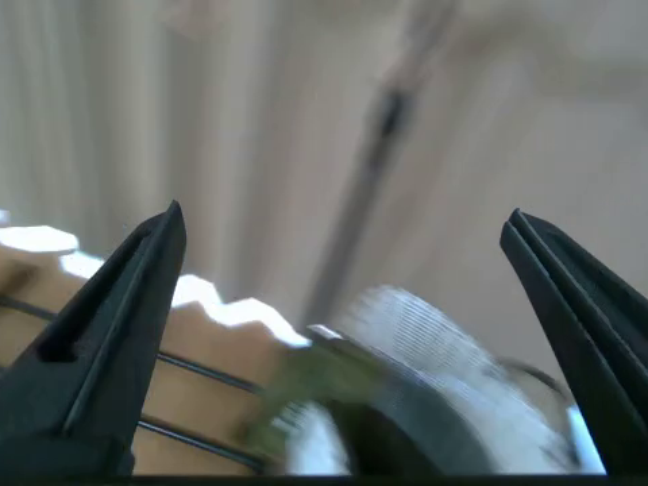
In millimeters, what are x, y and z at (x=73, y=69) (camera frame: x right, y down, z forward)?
(-452, -314, 777)

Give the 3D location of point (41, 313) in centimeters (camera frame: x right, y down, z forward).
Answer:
(-65.1, 16.4, 98.6)

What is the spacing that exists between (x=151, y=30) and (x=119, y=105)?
0.175 metres

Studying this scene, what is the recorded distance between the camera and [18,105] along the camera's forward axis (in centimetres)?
84.5

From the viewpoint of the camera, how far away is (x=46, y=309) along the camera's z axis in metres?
0.997

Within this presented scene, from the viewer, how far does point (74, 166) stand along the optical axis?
36.89 inches

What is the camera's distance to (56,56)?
2.528 ft

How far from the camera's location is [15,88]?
82.1 cm

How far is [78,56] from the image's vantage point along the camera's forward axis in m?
0.754

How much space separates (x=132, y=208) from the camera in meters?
0.992

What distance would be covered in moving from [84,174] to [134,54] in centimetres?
33.4

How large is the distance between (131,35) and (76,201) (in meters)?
0.461

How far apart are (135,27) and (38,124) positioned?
336 mm

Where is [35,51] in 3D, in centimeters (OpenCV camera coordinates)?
(-52.0, -34.5, 77.2)

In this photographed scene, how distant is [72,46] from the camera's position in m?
0.746

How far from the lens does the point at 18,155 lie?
3.042 ft

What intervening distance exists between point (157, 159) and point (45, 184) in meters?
0.310

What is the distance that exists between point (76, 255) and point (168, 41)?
0.668 metres
